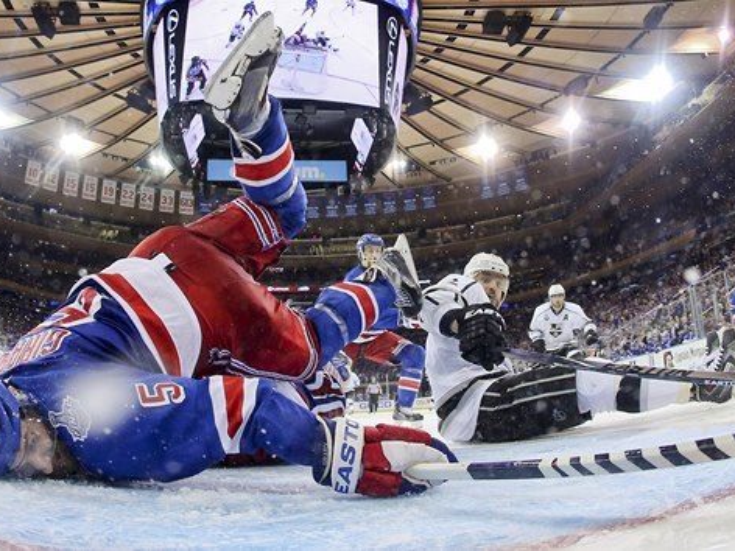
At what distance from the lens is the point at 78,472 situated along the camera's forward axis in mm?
1567

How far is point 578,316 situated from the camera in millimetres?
6975

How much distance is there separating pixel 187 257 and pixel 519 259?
19660 mm

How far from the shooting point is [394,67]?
8.71m

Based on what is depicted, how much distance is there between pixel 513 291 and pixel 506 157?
5.20m

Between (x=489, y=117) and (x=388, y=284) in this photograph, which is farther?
(x=489, y=117)

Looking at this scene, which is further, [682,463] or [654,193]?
[654,193]

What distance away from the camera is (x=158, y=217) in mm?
19562

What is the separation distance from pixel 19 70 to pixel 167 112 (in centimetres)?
497

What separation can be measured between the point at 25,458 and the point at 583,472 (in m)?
1.21

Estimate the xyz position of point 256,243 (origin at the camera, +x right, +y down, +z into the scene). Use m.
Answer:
(-0.36, -0.10, 2.08)

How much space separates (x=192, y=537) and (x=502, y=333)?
175cm

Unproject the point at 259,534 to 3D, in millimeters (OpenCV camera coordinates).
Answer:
(-175, 418, 1041)

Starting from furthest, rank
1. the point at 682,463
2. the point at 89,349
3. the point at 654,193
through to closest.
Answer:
the point at 654,193 > the point at 89,349 > the point at 682,463

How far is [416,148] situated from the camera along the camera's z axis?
15.3 m

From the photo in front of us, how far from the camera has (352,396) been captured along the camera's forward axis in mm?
14071

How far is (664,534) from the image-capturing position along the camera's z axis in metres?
0.80

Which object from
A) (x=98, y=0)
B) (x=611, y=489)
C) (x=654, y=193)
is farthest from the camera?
(x=654, y=193)

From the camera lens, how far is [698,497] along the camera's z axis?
0.96 m

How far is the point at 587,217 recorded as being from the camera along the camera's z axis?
19203 millimetres

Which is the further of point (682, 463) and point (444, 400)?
point (444, 400)

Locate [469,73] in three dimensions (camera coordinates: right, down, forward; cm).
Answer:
(185, -366, 1169)

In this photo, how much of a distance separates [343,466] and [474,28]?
990 cm
